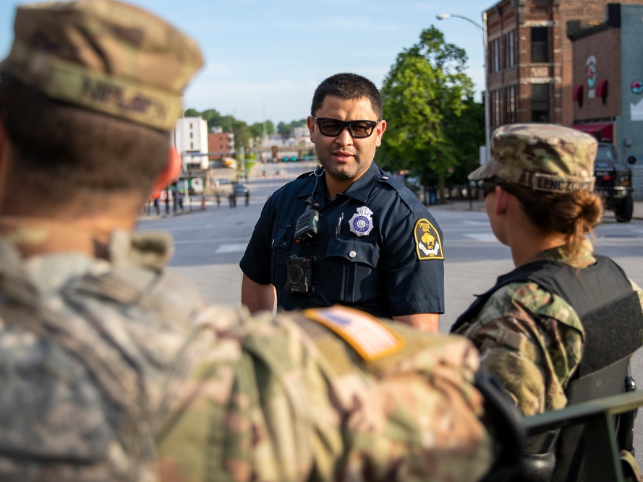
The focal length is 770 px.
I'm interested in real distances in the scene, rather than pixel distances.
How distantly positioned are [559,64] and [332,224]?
4539 centimetres

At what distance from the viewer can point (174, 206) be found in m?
50.2

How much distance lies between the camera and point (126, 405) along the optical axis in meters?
1.10

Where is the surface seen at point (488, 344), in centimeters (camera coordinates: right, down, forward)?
(47, 29, 215)

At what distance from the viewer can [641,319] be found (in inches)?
95.4

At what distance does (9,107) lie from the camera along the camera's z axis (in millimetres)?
1246

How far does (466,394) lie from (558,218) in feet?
3.86

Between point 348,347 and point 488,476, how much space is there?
349 mm

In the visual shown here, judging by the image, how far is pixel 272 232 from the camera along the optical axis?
3805 millimetres

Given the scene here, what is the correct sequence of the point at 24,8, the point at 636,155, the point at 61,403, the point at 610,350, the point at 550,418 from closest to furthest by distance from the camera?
the point at 61,403
the point at 24,8
the point at 550,418
the point at 610,350
the point at 636,155

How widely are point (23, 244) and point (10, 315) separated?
0.14 meters

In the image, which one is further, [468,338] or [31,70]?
[468,338]

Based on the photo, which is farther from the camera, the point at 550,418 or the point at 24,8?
the point at 550,418

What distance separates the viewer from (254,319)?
4.36ft

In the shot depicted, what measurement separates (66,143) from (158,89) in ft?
0.58

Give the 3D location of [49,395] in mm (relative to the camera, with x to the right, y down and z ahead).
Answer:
(-374, 213, 1063)

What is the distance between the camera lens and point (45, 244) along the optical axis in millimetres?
1215

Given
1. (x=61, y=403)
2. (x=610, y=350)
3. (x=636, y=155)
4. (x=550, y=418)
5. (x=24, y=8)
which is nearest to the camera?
(x=61, y=403)

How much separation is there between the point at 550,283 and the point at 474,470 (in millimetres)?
1043

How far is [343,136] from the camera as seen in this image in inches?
145

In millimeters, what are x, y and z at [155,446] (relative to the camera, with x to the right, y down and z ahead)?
(-247, 306, 1143)

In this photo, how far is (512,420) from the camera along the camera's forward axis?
4.46 ft

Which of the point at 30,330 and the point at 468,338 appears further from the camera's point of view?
the point at 468,338
